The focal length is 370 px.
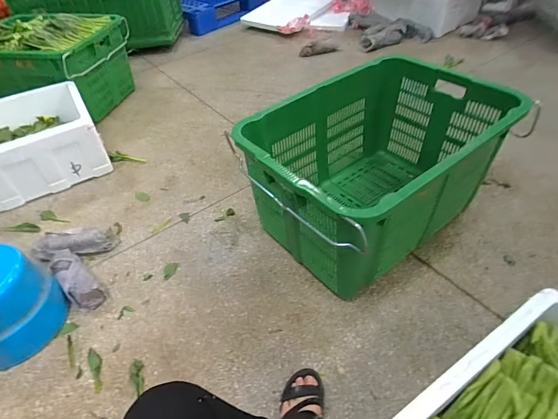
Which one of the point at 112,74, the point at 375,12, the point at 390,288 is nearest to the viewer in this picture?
the point at 390,288

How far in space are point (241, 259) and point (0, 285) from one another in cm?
60.8

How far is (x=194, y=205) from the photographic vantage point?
1.312 meters

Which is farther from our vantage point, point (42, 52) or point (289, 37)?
point (289, 37)

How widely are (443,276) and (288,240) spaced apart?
0.443 meters

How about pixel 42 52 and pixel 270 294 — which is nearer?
pixel 270 294

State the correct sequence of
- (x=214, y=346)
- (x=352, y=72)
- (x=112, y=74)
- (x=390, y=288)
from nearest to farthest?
(x=214, y=346), (x=390, y=288), (x=352, y=72), (x=112, y=74)

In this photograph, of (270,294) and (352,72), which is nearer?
(270,294)

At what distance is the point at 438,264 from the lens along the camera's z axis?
3.492 feet

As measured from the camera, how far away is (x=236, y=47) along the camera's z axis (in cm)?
238.9

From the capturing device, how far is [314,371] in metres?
0.837

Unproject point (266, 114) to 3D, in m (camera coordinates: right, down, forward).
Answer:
(-0.036, -0.264, 1.028)

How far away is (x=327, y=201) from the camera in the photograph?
756 mm

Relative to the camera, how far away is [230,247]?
1.152 m

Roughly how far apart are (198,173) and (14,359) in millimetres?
829

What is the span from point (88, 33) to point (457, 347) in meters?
1.884

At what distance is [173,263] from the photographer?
112.0 centimetres

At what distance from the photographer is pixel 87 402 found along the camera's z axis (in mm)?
838

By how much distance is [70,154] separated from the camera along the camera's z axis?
4.418 feet

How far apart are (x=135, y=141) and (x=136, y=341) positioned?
991 mm

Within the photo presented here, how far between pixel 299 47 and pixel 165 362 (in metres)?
2.028

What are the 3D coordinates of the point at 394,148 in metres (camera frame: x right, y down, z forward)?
(0.430, -0.227, 1.393)

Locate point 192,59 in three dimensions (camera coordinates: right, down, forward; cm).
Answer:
(-54.4, -93.9, 229.5)
